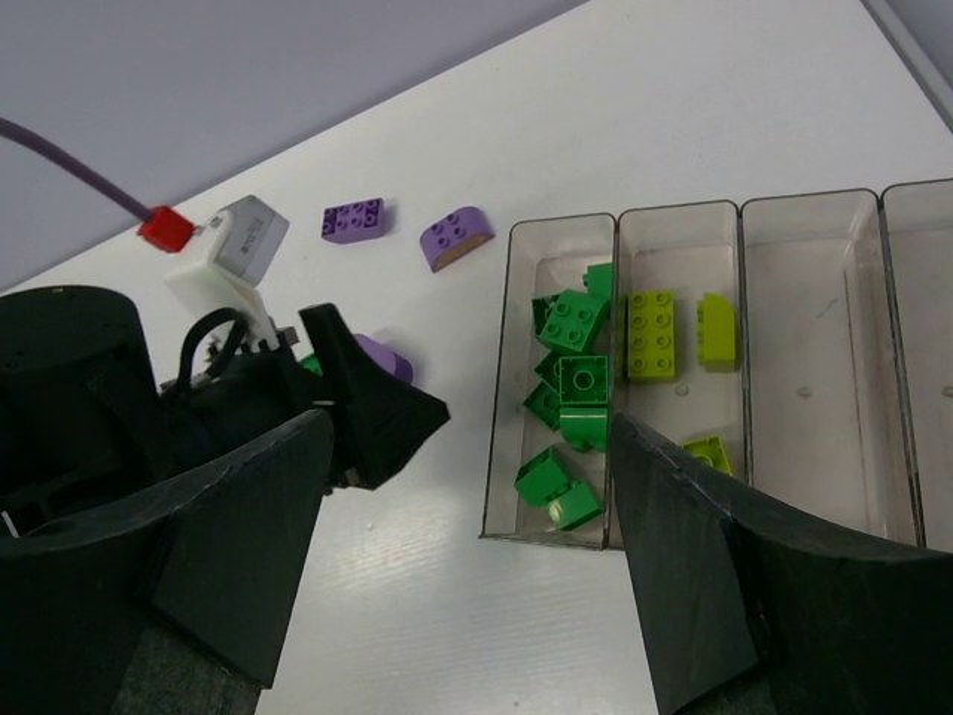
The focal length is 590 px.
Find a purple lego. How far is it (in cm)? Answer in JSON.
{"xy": [465, 230], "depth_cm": 49.6}
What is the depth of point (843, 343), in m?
0.386
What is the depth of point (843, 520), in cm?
35.7
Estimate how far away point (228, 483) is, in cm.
9.6
